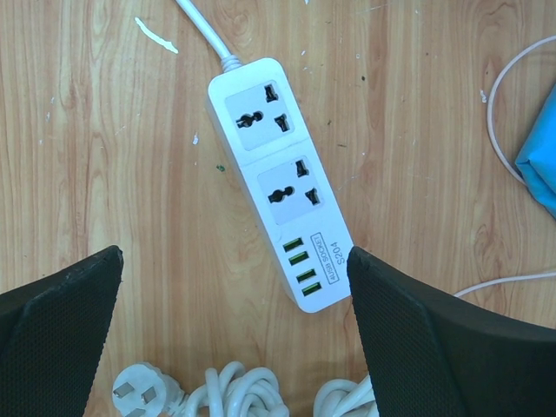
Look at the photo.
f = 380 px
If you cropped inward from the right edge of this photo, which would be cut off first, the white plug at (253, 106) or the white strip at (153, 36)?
the white plug
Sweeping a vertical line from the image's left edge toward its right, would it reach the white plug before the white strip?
no
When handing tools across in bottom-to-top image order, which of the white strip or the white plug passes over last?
the white strip
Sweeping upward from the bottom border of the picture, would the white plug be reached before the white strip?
yes
